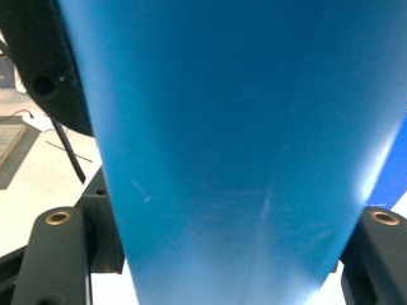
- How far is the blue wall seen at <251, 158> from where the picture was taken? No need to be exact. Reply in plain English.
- Somewhere near 45mm.
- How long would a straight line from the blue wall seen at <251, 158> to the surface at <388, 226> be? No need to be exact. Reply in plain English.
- 50mm
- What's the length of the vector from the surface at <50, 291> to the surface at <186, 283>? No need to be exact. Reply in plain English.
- I'd say 30mm.
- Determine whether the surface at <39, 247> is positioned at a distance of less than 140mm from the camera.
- Yes.
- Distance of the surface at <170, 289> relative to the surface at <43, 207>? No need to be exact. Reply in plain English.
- Straight line: 1338mm.
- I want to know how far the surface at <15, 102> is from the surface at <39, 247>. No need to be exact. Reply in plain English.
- Estimated: 2276mm.
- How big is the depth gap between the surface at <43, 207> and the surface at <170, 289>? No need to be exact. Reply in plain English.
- The surface at <43, 207> is 1112mm farther back.
